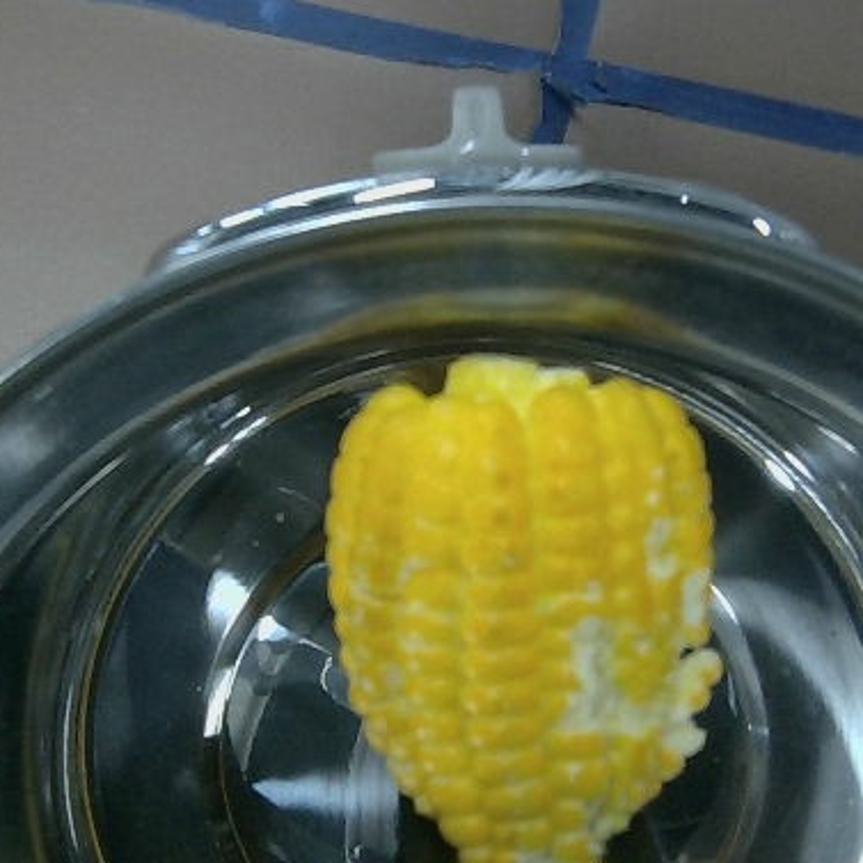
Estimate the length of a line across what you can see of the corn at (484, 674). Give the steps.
Real size ≈ 4.4 cm
Endpoints: (352, 683), (717, 660)
Size in pixels = √((717 - 352)² + (683 - 660)²) = 366 px
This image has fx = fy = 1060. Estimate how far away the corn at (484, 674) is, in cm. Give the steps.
Distance = focal length · real size / size in pixels = 1060 · 4.4 / 366 = 12.7 cm
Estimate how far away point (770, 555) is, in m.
0.24
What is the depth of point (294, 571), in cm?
24.8
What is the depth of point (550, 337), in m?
0.17
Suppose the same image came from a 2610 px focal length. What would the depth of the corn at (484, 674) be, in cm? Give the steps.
Distance = focal length · real size / size in pixels = 2610 · 4.4 / 366 = 31.4 cm
